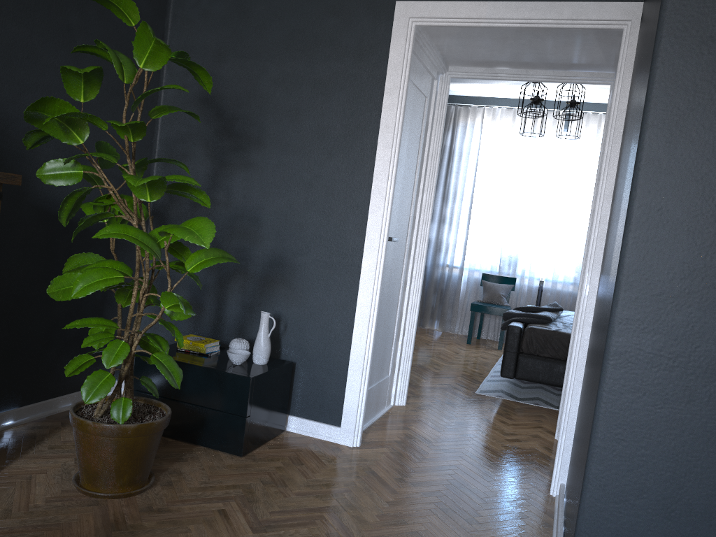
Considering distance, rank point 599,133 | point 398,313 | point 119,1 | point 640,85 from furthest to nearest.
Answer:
point 599,133 → point 398,313 → point 119,1 → point 640,85

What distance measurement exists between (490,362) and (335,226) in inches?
131

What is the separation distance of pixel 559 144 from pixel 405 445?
5004mm

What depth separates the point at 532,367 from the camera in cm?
464

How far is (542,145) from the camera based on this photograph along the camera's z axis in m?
7.23

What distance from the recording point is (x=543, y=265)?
25.3 ft

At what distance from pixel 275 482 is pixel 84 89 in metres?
1.80

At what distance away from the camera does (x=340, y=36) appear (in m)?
3.22

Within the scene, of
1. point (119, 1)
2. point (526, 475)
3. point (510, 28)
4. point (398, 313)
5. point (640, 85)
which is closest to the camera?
point (640, 85)

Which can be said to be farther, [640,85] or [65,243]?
[65,243]

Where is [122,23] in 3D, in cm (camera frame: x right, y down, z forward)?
(-122, -133, 323)

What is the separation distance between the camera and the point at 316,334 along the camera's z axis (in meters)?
3.32

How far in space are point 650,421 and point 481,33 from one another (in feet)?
7.44

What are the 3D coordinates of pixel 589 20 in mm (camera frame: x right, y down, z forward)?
(1048, -1166, 2804)

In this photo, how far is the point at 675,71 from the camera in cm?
171

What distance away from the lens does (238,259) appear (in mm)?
3464

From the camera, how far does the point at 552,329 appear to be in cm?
473

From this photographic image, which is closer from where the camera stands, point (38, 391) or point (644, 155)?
point (644, 155)

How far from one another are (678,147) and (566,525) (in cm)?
143

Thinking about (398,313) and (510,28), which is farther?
(398,313)

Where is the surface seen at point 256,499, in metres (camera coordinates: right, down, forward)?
(-0.41, 0.89, 2.50)

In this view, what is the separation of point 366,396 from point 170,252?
129cm

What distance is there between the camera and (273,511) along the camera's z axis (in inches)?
95.2
